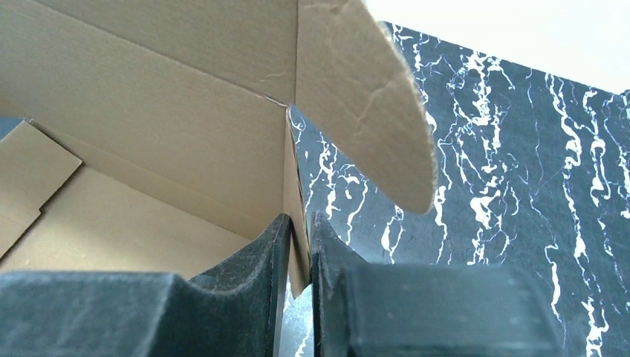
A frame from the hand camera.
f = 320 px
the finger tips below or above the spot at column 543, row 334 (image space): Above.
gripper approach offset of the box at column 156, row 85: 5.8 centimetres.
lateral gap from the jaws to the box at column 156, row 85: 7.1 centimetres left.
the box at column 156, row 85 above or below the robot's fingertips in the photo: Above.
